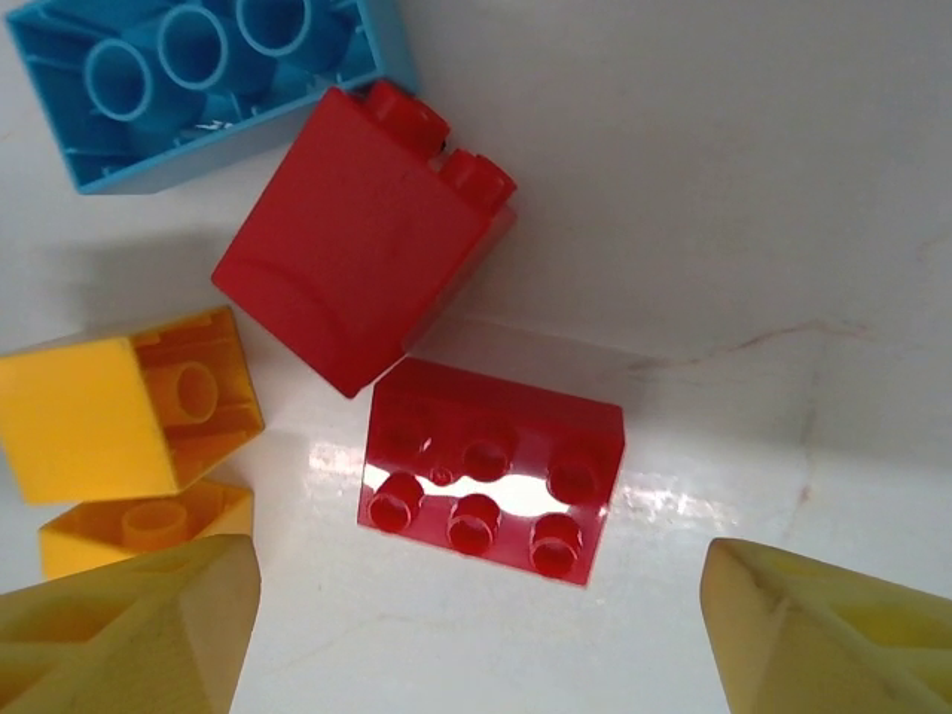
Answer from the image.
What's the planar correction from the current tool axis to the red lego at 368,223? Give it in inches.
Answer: Left 0.7 in, up 2.0 in.
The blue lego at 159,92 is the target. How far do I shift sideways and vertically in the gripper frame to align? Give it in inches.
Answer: Left 2.2 in, up 2.7 in.
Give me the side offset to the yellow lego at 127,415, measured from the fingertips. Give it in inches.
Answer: Left 2.6 in.
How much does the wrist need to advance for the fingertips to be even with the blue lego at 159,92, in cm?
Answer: 4.2 cm.
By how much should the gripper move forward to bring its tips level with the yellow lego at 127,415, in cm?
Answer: 2.3 cm.
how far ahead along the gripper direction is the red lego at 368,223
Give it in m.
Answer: 0.020 m.
